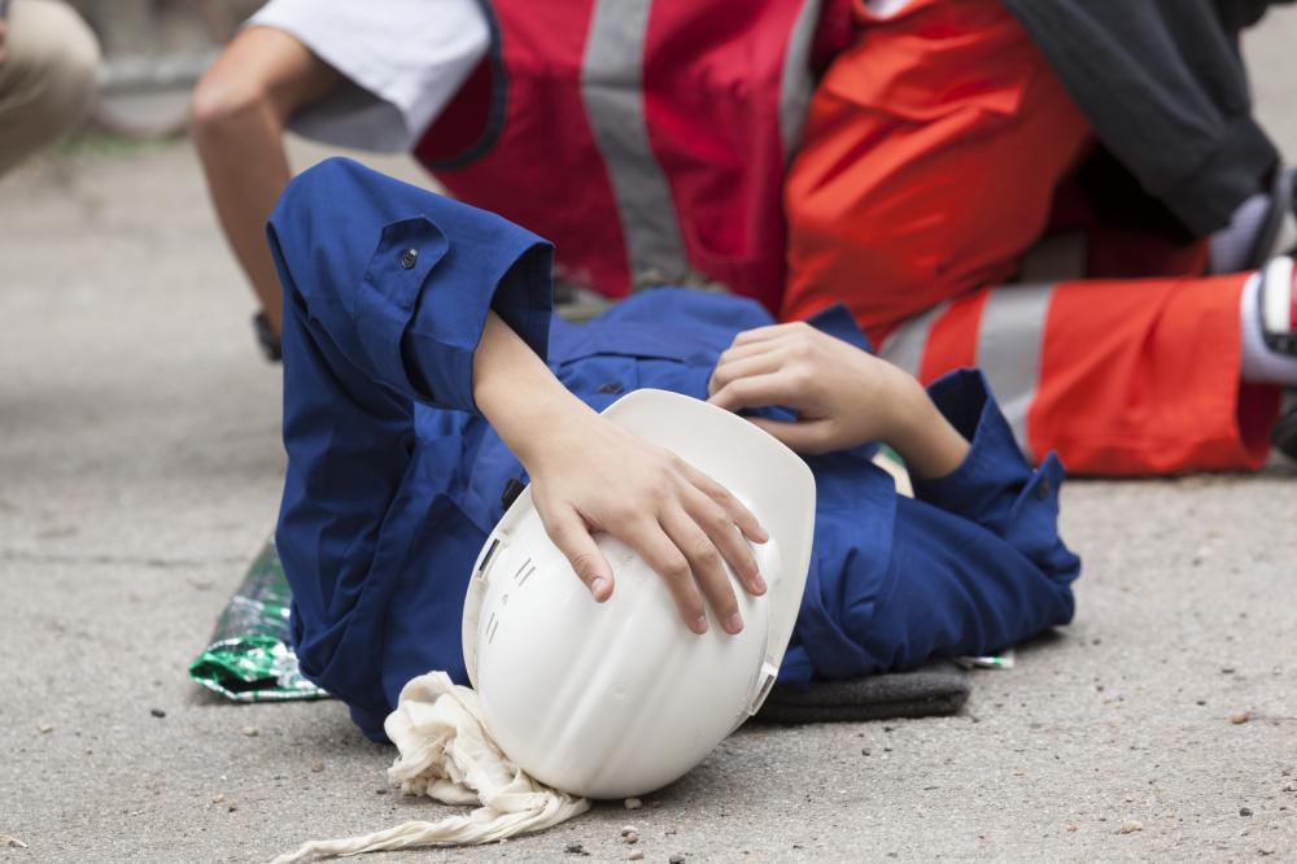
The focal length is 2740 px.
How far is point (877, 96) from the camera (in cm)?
265.7
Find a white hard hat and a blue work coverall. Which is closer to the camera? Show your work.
White hard hat: at (634, 640), depth ≈ 170.7 cm
Blue work coverall: at (457, 471), depth ≈ 197.3 cm
Comparison: 170.7 < 197.3
Closer: white hard hat
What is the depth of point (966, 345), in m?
2.737
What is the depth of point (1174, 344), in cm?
268.7
